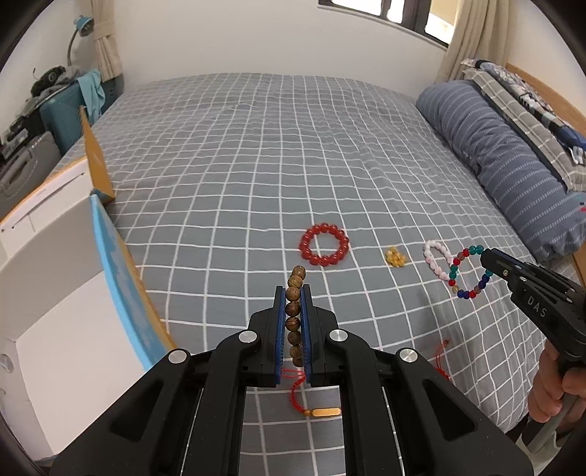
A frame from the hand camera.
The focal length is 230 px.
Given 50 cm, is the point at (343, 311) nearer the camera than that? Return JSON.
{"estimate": true}
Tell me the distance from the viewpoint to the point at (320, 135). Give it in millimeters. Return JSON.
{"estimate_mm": 567}
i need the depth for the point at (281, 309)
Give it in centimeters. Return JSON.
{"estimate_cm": 9.7}
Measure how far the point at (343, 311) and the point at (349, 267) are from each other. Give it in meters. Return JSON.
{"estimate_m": 0.068}
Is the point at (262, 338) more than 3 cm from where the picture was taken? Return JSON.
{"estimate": true}
